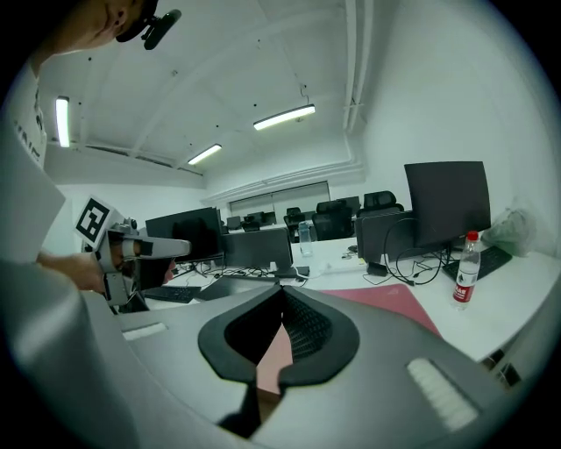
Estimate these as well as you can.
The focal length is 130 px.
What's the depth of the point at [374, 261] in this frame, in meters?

0.58 m

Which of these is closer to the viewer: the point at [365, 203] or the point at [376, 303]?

The point at [376, 303]

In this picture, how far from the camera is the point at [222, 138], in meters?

3.07 m

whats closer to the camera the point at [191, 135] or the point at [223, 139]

The point at [191, 135]

